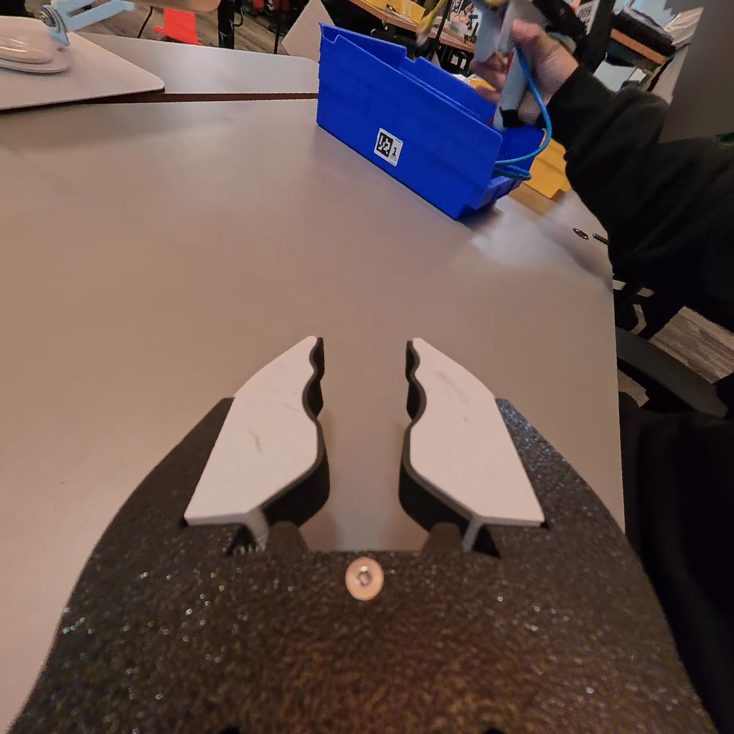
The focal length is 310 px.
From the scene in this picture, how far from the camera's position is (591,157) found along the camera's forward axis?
0.388m

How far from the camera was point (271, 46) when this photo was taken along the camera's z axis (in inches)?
132.34

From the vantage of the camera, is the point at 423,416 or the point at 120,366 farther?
the point at 120,366

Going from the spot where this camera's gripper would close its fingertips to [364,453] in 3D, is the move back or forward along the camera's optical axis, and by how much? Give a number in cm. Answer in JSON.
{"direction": "forward", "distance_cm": 3.7}

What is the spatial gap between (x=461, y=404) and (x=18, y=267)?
10.04 inches

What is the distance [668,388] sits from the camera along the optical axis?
40.4cm

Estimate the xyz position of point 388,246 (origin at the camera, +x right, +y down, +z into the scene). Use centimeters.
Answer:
(2.2, -12.7, 32.6)

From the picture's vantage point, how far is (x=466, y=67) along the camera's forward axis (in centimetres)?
392.5

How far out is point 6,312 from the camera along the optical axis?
0.530 ft

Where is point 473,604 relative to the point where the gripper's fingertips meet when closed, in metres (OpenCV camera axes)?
(0.016, 0.046, -0.097)

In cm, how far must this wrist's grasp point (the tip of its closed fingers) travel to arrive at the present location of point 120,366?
13.3

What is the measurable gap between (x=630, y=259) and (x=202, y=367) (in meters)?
0.511

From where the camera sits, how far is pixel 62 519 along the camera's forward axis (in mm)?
122

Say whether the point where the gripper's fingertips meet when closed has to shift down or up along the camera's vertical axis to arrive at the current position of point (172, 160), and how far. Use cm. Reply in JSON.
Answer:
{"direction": "up", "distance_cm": 18.4}

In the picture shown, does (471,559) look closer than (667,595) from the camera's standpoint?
Yes

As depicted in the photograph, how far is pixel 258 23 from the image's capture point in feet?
12.518

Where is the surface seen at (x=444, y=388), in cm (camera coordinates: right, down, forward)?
(2.4, 0.7, 9.6)

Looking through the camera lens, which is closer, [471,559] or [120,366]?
[471,559]

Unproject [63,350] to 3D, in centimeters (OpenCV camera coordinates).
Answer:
(-15.7, -0.9, 16.0)

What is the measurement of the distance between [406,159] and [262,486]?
466 mm

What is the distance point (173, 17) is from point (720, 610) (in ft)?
12.893

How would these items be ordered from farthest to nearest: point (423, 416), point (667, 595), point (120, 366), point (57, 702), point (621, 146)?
point (621, 146), point (667, 595), point (120, 366), point (423, 416), point (57, 702)

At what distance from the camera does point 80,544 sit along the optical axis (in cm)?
12.0

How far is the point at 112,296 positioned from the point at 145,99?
0.314 meters

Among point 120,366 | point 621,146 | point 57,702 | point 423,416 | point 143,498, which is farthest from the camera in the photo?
point 621,146

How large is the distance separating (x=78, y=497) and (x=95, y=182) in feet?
0.804

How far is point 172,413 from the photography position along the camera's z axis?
0.522ft
